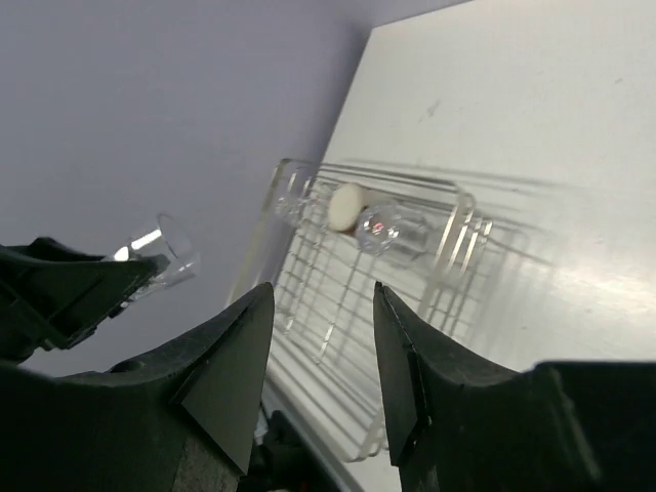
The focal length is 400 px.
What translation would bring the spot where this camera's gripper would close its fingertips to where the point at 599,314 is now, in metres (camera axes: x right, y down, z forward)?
(0.247, 0.046, 0.216)

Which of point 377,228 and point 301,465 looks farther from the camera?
point 301,465

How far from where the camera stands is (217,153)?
0.730 m

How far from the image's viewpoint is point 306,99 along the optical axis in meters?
0.804

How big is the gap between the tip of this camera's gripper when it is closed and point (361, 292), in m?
0.475

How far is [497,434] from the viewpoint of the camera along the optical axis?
0.042 meters

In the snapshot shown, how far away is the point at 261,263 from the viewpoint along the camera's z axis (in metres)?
0.821

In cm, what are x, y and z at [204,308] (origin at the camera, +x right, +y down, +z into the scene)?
(-25.7, 12.6, 78.3)

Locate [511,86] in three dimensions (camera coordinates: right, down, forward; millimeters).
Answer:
(221, -198, 503)

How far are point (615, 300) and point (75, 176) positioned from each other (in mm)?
722

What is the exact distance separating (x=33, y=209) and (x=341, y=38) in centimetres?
63.2

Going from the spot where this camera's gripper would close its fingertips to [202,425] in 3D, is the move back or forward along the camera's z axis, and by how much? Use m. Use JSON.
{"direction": "back", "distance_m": 0.075}

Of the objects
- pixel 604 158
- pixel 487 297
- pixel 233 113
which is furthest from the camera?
pixel 233 113

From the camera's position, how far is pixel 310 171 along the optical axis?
2.668 feet

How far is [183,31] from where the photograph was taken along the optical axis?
2.147 ft

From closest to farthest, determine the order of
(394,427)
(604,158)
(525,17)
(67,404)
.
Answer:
(67,404)
(394,427)
(604,158)
(525,17)

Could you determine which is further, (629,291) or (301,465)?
(301,465)

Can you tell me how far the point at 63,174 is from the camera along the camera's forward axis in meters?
0.607

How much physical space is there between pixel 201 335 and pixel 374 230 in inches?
14.81

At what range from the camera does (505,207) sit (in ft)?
1.533

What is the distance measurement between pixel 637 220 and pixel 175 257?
415 millimetres

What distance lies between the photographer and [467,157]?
0.530m

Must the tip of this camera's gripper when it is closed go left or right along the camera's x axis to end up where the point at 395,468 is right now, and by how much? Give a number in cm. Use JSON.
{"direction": "right", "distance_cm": 1.9}

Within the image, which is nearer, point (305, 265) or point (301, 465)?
point (301, 465)

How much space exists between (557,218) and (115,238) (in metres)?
0.651

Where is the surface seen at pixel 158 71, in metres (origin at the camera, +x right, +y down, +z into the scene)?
(-0.289, -0.280, 0.648)

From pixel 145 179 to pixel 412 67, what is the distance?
0.486 meters
